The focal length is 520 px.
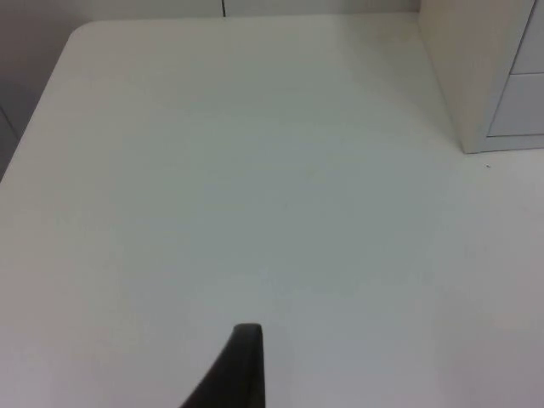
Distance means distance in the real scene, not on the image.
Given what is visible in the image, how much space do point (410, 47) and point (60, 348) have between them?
541 mm

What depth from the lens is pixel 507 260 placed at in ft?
1.512

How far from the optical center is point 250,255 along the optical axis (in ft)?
1.547

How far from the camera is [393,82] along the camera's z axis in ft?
2.079

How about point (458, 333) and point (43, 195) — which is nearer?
point (458, 333)

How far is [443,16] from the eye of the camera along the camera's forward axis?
605 millimetres

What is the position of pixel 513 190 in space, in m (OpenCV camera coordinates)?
(0.233, -0.022, 0.514)

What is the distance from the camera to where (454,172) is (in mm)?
533

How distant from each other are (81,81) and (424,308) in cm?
48.8

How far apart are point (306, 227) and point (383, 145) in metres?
0.141

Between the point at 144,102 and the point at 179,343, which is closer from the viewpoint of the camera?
the point at 179,343

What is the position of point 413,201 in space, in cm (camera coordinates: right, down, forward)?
(13.4, -1.1, 50.8)

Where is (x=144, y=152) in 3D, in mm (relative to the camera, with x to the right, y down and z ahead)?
(-141, -66, 565)

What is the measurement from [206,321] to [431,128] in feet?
1.074

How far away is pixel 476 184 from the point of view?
521 millimetres

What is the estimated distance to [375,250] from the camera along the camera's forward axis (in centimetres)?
47.1

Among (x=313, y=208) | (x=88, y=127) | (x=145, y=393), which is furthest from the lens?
(x=88, y=127)

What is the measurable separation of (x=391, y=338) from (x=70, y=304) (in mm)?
266

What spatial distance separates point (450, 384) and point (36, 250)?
1.223ft

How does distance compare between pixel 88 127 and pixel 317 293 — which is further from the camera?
pixel 88 127

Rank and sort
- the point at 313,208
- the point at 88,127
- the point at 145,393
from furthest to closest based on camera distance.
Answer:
the point at 88,127 → the point at 313,208 → the point at 145,393

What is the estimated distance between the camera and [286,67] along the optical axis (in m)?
0.660

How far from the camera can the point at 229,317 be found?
431 mm
